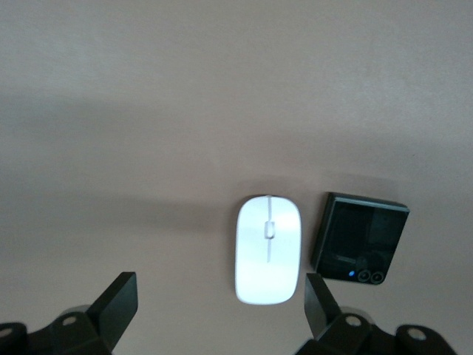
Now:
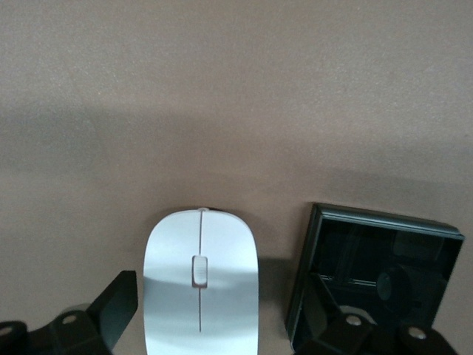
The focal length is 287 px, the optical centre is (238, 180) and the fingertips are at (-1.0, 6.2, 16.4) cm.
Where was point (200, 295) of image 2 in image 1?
[269, 242]
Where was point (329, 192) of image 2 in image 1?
[338, 186]
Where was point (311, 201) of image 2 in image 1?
[328, 191]
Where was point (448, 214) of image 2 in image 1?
[403, 198]
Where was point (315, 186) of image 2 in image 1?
[330, 182]
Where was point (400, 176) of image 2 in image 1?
[377, 176]
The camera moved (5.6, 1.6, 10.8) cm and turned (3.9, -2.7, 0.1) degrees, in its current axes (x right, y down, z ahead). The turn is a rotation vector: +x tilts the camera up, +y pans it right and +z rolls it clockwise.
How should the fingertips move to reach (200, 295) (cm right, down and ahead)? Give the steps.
Match in image 1: (269, 242)
Lens distortion: small
Corrected for the turn = (269, 242) rotated by (-3.9, 2.7, -0.1) degrees = (284, 263)
Disparity in x = 284 - 200 = 84 px
Pixels from centre = 284 - 238 = 46 px
Depth = (focal length · move right - pixels from centre · move ahead) / disparity = (287 · 5.6 - 46 · 10.8) / 84 = (1607.2 - 496.8) / 84 = 1110.4 / 84 = 13.2 cm
Right of the camera = (x - centre x) · depth / focal length = (200 - 238) · 13.2 / 287 = -1.7 cm
Down from the camera = (y - centre y) · depth / focal length = (295 - 180) · 13.2 / 287 = 5.3 cm
From the fingertips = (right, down, depth) - fingertips = (-1.7, 5.3, 13.2) - (-1.0, 6.2, 16.4) = (-0.7, -0.9, -3.2) cm
If I closed now, would that point be between the fingertips? maybe
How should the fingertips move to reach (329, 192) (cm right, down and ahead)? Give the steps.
Match in image 1: (338, 186)
Lens distortion: small
Corrected for the turn = (338, 186) rotated by (-3.9, 2.7, -0.1) degrees = (354, 206)
Disparity in x = 354 - 329 = 25 px
Pixels from centre = 354 - 238 = 116 px
Depth = (focal length · move right - pixels from centre · move ahead) / disparity = (287 · 5.6 - 116 · 10.8) / 25 = (1607.2 - 1252.8) / 25 = 354.4 / 25 = 14.2 cm
Right of the camera = (x - centre x) · depth / focal length = (329 - 238) · 14.2 / 287 = 4.5 cm
Down from the camera = (y - centre y) · depth / focal length = (192 - 180) · 14.2 / 287 = 0.6 cm
From the fingertips = (right, down, depth) - fingertips = (4.5, 0.6, 14.2) - (-1.0, 6.2, 16.4) = (5.5, -5.6, -2.2) cm
If I closed now, would that point be between the fingertips? no
